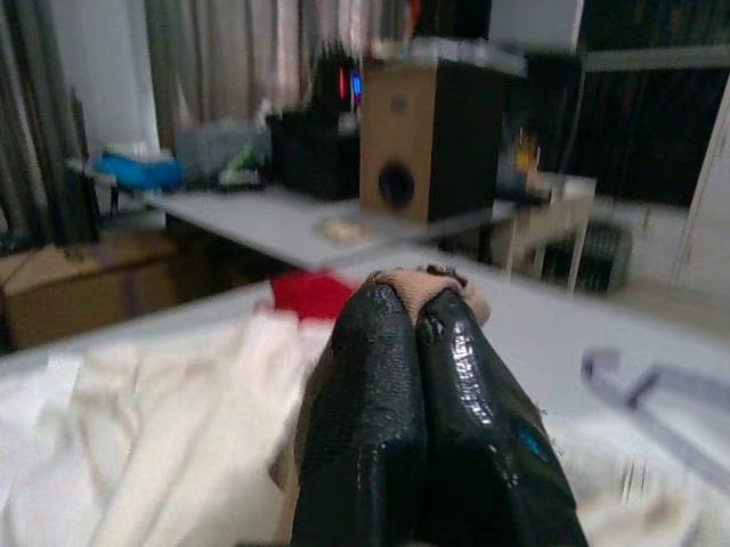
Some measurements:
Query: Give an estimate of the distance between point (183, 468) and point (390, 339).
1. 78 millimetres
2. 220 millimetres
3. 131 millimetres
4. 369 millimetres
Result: 2
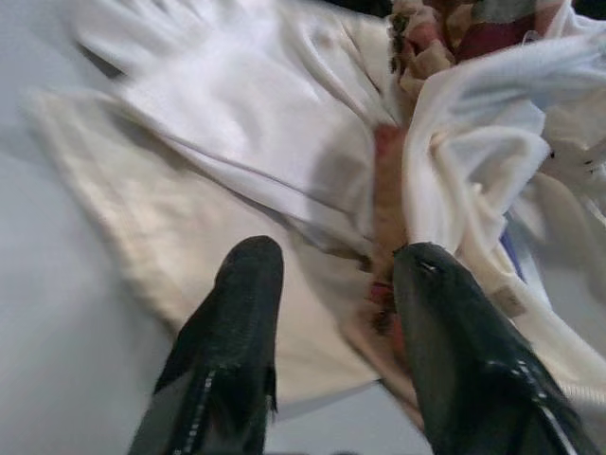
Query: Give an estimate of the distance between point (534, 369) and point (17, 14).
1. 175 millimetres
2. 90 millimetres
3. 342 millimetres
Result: 3
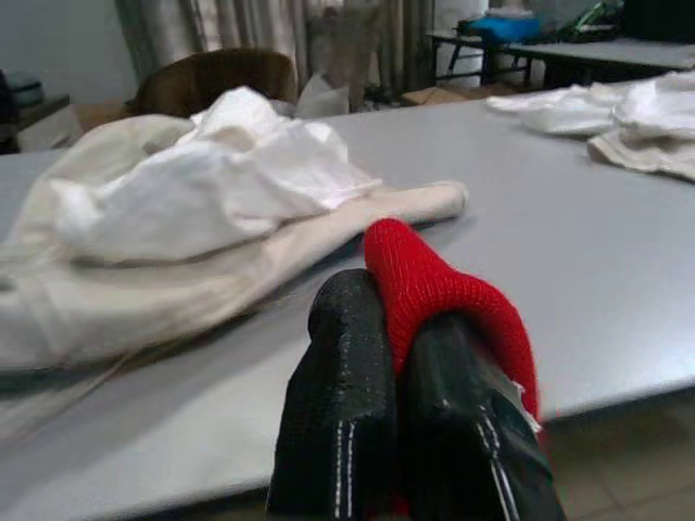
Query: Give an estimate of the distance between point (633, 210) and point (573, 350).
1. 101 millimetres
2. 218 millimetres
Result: 2
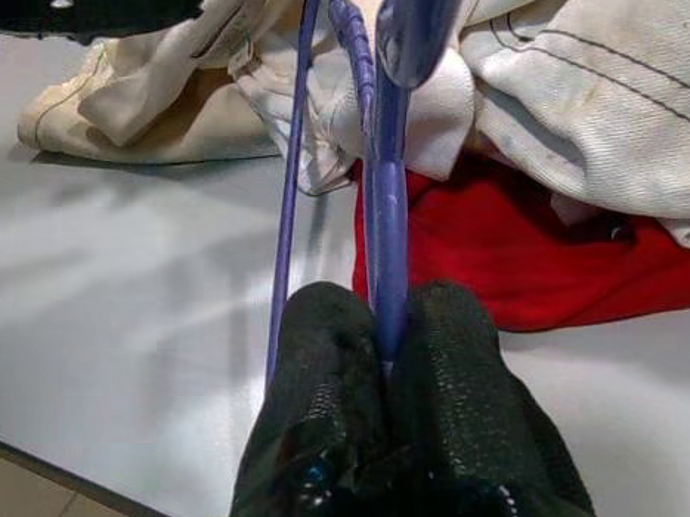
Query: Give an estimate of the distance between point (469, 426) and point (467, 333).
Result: 15 millimetres
